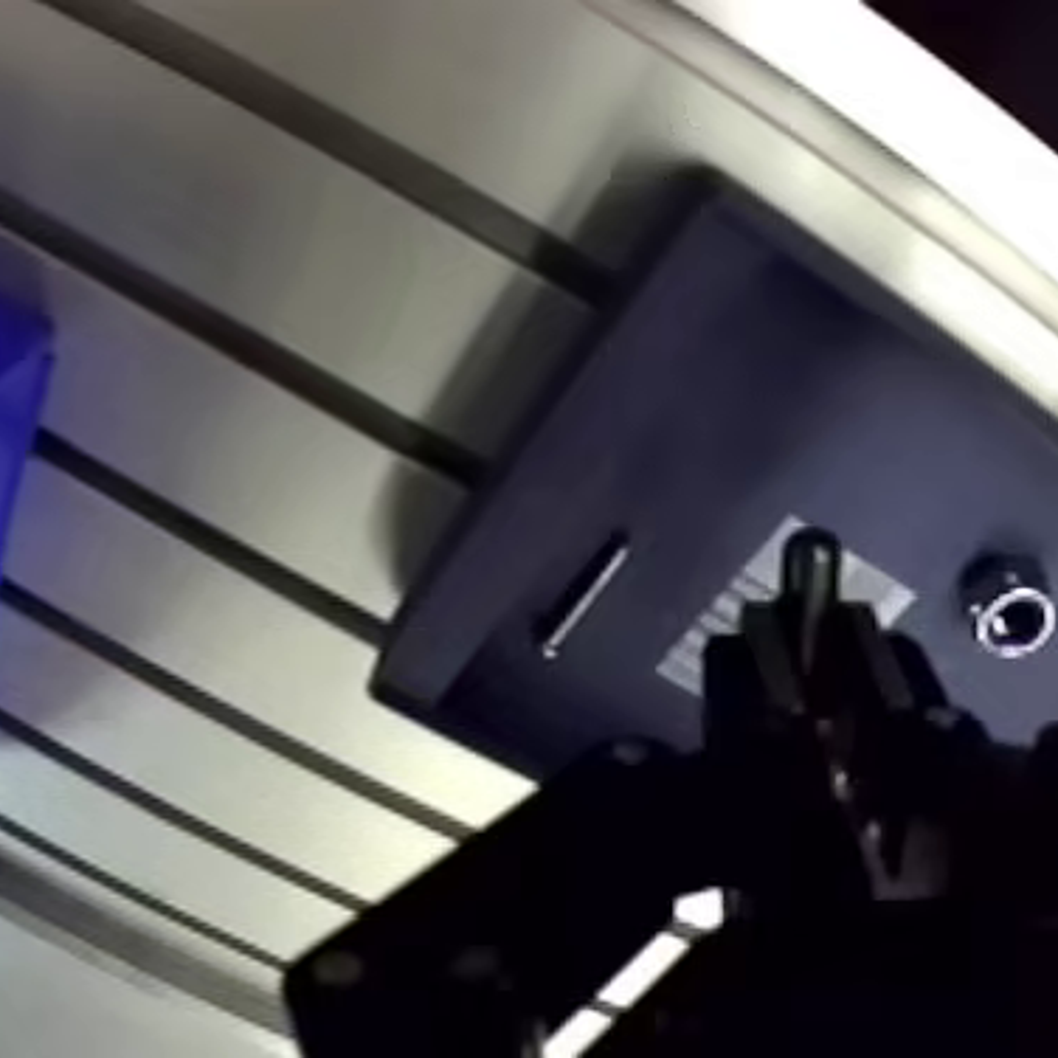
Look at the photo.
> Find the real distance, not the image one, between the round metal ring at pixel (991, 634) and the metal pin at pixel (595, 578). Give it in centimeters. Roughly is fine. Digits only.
9
